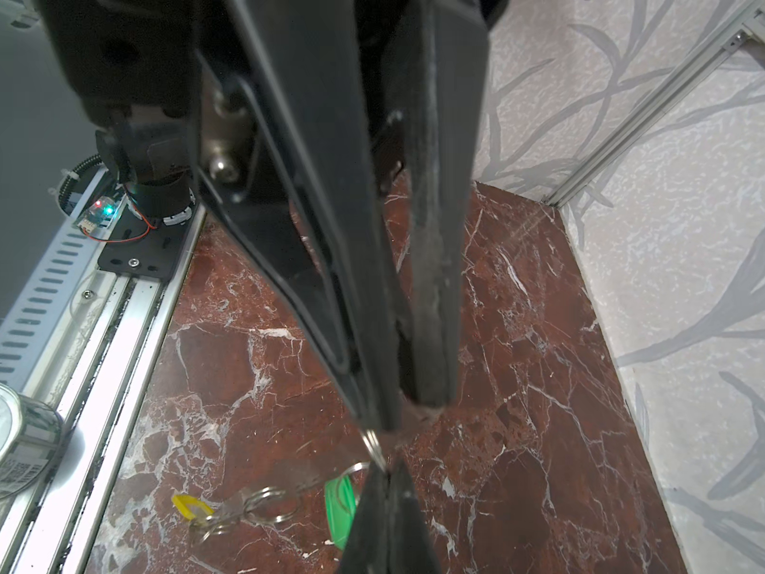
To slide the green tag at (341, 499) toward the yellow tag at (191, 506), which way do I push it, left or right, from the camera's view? left
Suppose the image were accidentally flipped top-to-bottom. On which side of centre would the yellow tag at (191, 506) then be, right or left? left
